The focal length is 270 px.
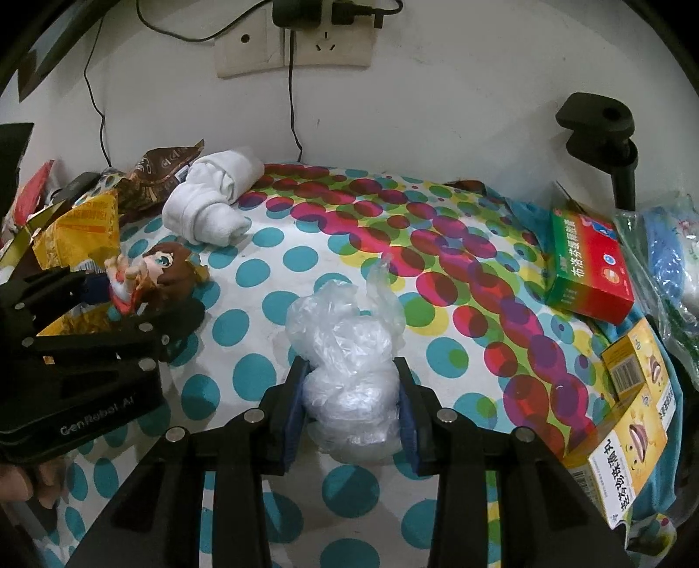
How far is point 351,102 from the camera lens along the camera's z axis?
8.61 inches

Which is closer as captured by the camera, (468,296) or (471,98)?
(468,296)

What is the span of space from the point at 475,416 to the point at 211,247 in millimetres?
209

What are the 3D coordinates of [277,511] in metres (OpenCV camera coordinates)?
(-0.031, 0.092, 0.085)

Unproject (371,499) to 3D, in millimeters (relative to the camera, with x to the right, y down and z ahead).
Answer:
(10, 86, 91)

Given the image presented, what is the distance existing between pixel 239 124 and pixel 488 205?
29.6 centimetres

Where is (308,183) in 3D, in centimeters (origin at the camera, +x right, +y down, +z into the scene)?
(-4.0, -11.2, 24.8)

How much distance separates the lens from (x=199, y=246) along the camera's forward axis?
7.39 inches

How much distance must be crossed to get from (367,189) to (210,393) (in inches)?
8.47

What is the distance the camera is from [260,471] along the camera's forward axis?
2.45 inches

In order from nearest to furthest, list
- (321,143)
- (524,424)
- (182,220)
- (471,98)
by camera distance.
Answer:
(524,424) < (182,220) < (471,98) < (321,143)

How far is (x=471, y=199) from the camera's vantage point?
0.245m

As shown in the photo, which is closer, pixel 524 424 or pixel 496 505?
pixel 496 505

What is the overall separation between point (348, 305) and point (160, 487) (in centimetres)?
9.5

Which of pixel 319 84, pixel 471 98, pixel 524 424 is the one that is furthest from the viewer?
pixel 319 84

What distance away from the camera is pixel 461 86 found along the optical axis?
0.588 feet

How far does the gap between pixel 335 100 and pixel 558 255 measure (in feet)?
0.808

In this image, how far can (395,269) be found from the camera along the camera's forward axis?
176 millimetres

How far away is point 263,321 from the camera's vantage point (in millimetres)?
147

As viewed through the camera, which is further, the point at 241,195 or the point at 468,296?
the point at 241,195

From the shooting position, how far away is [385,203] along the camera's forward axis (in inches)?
8.93

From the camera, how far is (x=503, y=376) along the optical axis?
12.7 centimetres

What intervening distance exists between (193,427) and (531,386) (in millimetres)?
182
